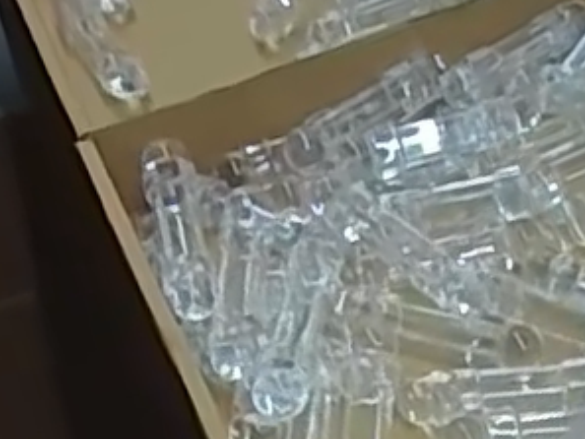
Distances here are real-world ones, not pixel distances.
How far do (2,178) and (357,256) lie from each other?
42.9cm

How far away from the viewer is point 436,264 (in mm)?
474

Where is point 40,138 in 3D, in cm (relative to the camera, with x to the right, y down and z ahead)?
(-17.7, -5.7, 82.4)

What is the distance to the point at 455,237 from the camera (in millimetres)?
485

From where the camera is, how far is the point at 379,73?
53.0cm

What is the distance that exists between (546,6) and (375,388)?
0.22 metres

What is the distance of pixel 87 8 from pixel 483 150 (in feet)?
0.83

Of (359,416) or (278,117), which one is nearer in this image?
(359,416)

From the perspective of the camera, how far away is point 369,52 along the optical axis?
52.8cm

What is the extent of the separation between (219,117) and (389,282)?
4.53 inches

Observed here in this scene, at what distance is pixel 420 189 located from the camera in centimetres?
50.9

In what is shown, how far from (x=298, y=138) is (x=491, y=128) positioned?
8.8cm

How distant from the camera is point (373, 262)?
487 mm

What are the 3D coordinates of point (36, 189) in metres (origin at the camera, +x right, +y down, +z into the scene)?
(-0.186, -0.021, 0.851)

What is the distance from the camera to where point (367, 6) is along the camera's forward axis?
1.973 ft

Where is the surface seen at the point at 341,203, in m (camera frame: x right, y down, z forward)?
(0.022, -0.007, 0.484)

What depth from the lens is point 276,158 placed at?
537 millimetres

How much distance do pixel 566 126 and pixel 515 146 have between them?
29 mm

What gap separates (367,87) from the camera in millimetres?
530
